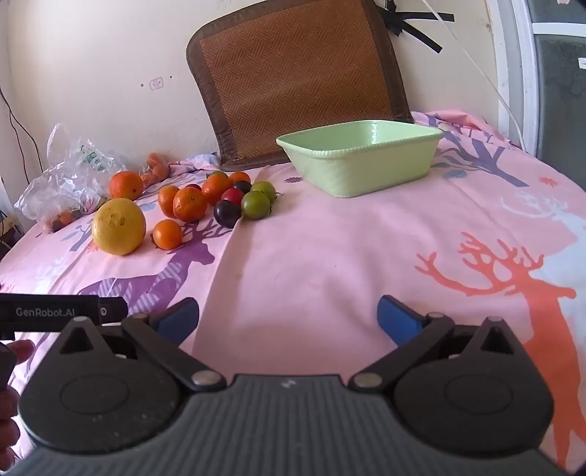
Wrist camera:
Compute the depth of the spot at pixel (x=363, y=318) in camera coordinates. Answer in millimetres. A rough figure will do. Digits only. Answer: 146
In terms of depth, which comes first from the camera: the green tray seen at (x=361, y=165) or the spot at pixel (x=478, y=109)? Answer: green tray seen at (x=361, y=165)
What's the range from the camera to the spot at pixel (x=140, y=71)? Answer in millimetres. A rough figure will do. Digits only. Answer: 466
In the actual world, the spot at pixel (x=98, y=122) is how far from the green tray seen at (x=361, y=165)? Answer in millimetres. A rough figure will do. Digits only. Answer: 656
Does the spot at pixel (x=432, y=40) lie beyond 300 millimetres of the camera? Reply YES or NO. Answer: YES
